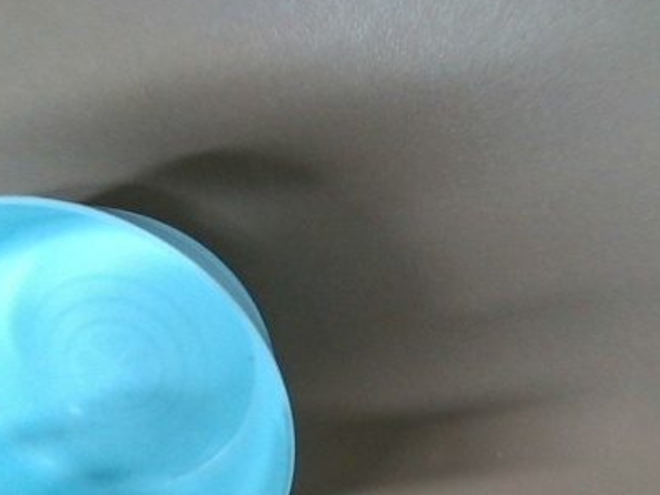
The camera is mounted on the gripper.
(1) From where the camera sits, does the spot at x=304, y=390 lie nearer than the spot at x=364, y=22?
Solution: No.
(2) Range to the spot at x=465, y=287? Answer in millimetres.
Solution: 186
(3) Which one is more distant from the lens: the spot at x=307, y=435 or the spot at x=59, y=54?
Solution: spot at x=307, y=435
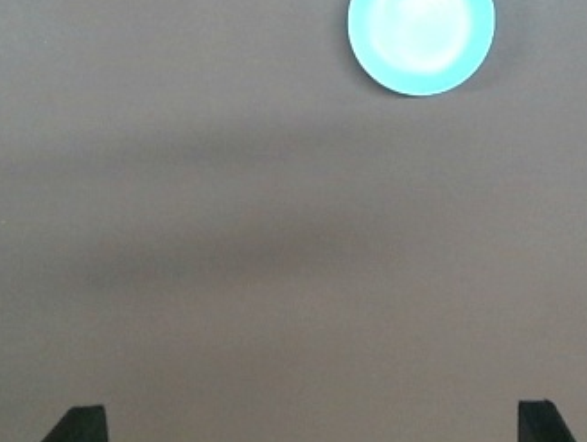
(4) Range to the spot at x=33, y=412? Answer in millimetres.
Solution: 749
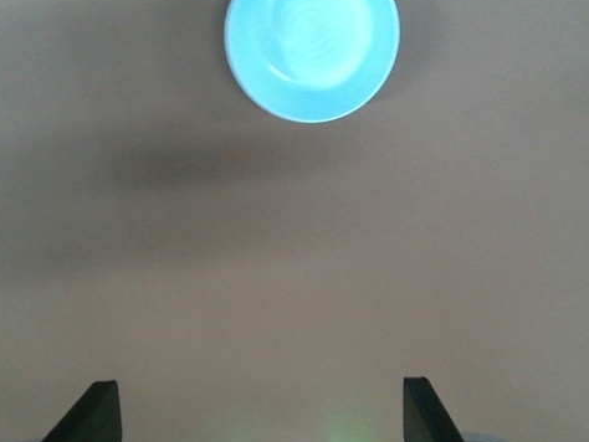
(5) Range to the spot at x=1, y=440? Answer in millimetres.
Solution: 631
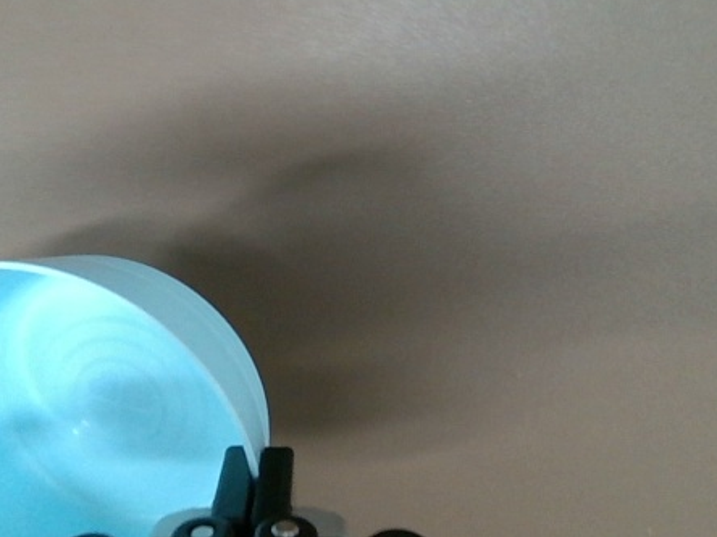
(6) Range to the spot at x=365, y=520? Answer in millimetres.
Solution: 260
